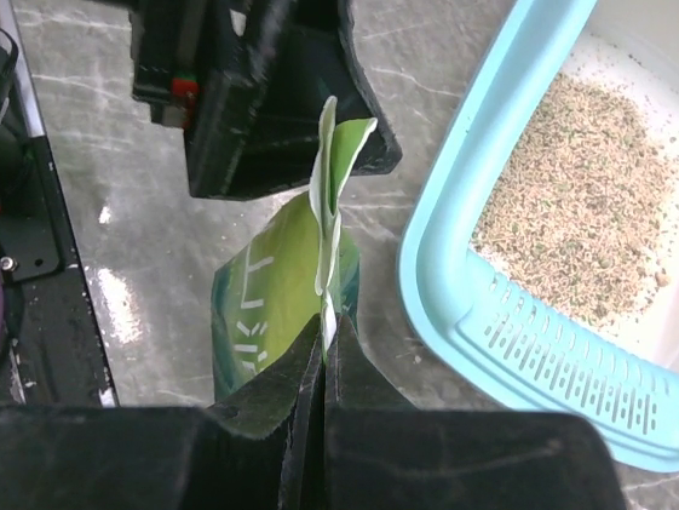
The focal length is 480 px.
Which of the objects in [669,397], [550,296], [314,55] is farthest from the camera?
[550,296]

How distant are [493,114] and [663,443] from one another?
0.286m

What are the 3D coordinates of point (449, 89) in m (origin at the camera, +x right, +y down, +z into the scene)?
(0.115, -0.173, 0.496)

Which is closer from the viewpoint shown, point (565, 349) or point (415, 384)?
point (565, 349)

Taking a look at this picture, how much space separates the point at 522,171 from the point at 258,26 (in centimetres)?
43.4

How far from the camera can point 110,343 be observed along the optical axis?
0.390 m

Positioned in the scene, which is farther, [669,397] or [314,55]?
[669,397]

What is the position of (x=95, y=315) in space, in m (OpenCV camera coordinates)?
(-0.201, 0.050, 0.392)

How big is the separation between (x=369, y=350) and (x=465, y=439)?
407 mm

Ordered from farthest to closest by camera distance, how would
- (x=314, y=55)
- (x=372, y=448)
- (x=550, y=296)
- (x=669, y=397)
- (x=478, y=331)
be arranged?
(x=550, y=296)
(x=669, y=397)
(x=478, y=331)
(x=314, y=55)
(x=372, y=448)

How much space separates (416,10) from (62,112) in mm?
360

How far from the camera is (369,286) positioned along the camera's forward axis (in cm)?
44.2

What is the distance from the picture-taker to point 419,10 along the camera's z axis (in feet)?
1.655

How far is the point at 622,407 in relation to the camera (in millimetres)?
358

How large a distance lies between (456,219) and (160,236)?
0.816ft

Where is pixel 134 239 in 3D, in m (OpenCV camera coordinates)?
(-0.174, -0.013, 0.407)

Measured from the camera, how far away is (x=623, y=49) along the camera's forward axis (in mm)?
548

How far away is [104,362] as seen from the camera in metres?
0.386

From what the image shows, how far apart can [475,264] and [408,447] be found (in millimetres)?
339

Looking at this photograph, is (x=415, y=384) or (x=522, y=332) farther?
(x=415, y=384)

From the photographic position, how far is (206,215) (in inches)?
16.65

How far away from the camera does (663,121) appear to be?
1.782 feet

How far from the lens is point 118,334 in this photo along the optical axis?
0.392 meters
